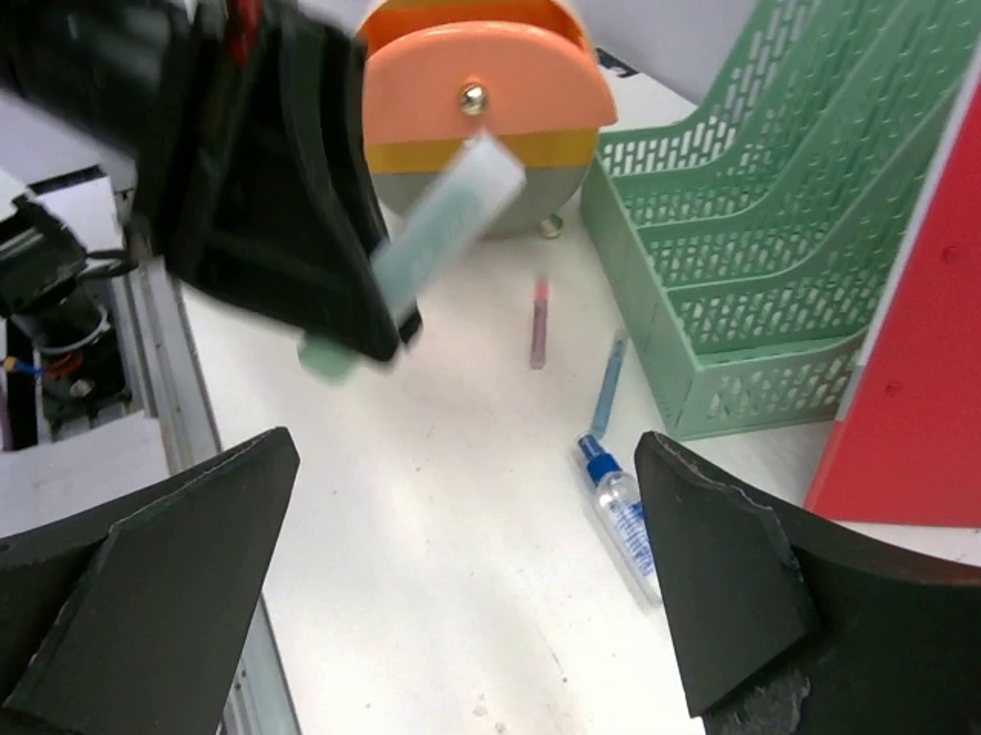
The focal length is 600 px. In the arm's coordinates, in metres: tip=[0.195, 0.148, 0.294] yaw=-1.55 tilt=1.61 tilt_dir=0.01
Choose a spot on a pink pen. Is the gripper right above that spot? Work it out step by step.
Pink pen: at (540, 328)
Where the gripper would land: (493, 712)
Gap right in the image ≈ 0.044 m
Gap up in the image ≈ 0.316 m
Image right, in the arm's axes = (cos(yaw), sin(yaw)) = (cos(-1.55), sin(-1.55)) = (0.021, -1.000)
Image up, in the arm's axes = (-sin(yaw), cos(yaw)) = (1.000, 0.021)
Move = gap right × image right + gap up × image up = 0.044 × (0.021, -1.000) + 0.316 × (1.000, 0.021) = (0.317, -0.037) m
New position = tip + move = (0.195, 0.148) + (0.317, -0.037) = (0.512, 0.111) m
Distance to move = √(0.317² + (-0.037)²) = 0.319 m
Lined up (within 0.02 m)? 0.319 ≥ 0.02, so no
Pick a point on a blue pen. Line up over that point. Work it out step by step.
Blue pen: at (604, 405)
Where the gripper would land: (493, 712)
Gap right in the image ≈ 0.092 m
Gap up in the image ≈ 0.225 m
Image right, in the arm's axes = (cos(yaw), sin(yaw)) = (cos(-1.55), sin(-1.55)) = (0.021, -1.000)
Image up, in the arm's axes = (-sin(yaw), cos(yaw)) = (1.000, 0.021)
Move = gap right × image right + gap up × image up = 0.092 × (0.021, -1.000) + 0.225 × (1.000, 0.021) = (0.227, -0.087) m
New position = tip + move = (0.195, 0.148) + (0.227, -0.087) = (0.422, 0.061) m
Distance to move = √(0.227² + (-0.087)²) = 0.243 m
Lined up before the move (within 0.02 m)? 0.243 ≥ 0.02, so no
